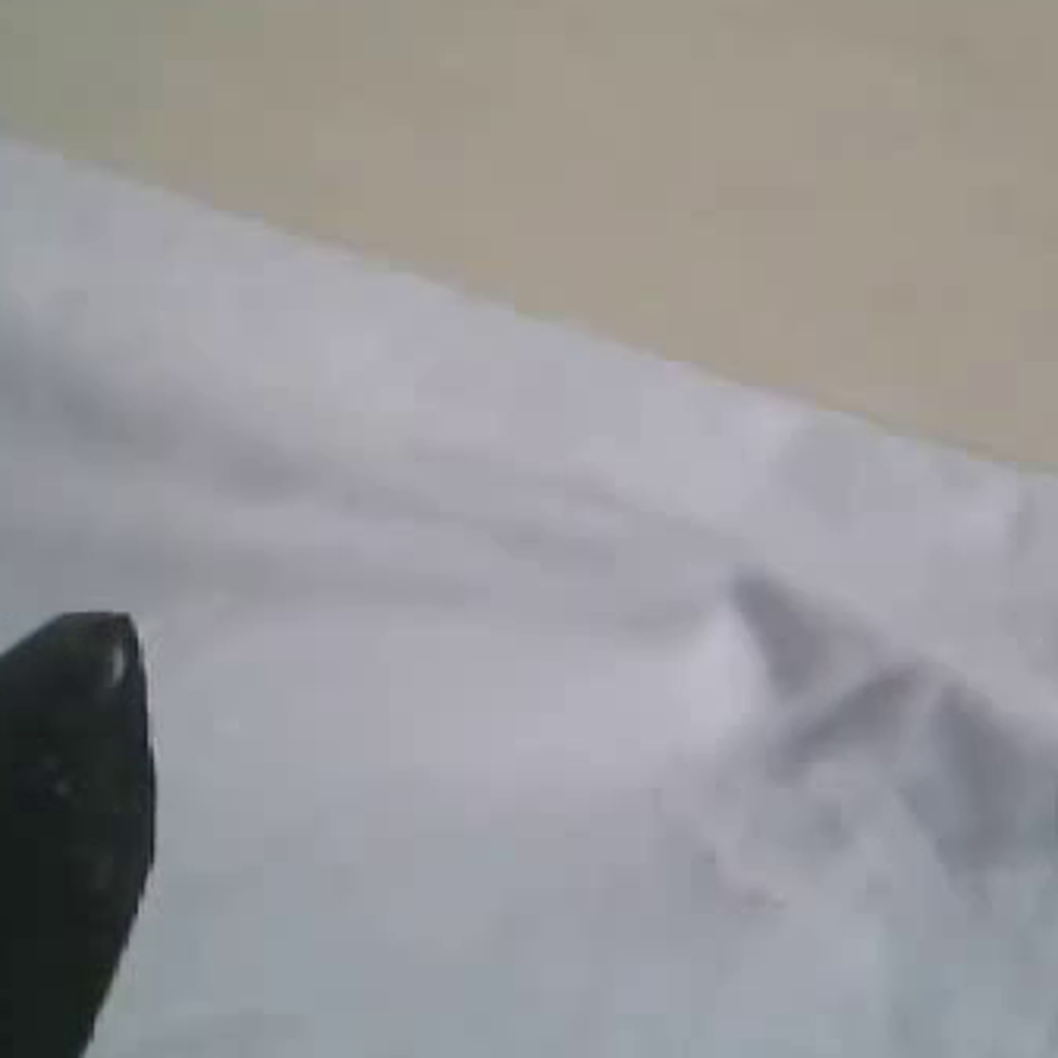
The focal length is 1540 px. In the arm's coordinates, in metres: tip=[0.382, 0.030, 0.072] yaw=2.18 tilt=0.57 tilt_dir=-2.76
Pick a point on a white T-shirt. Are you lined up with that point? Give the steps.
White T-shirt: at (805, 673)
Going straight down, the gripper lands at: (492, 670)
Gap right in the picture ≈ 0.044 m
Gap up in the picture ≈ 0.001 m
Picture right, in the arm's axes = (cos(yaw), sin(yaw)) = (cos(2.18), sin(2.18)) = (-0.572, 0.820)
Picture up, in the arm's axes = (-sin(yaw), cos(yaw)) = (-0.820, -0.572)
Move = gap right × picture right + gap up × picture up = 0.044 × (-0.572, 0.820) + 0.001 × (-0.820, -0.572) = (-0.026, 0.036) m
Goal = tip + move = (0.382, 0.030) + (-0.026, 0.036) = (0.356, 0.066) m
Distance to move = √((-0.026)² + 0.036²) = 0.044 m
Lined up (within 0.02 m)? 0.044 ≥ 0.02, so no
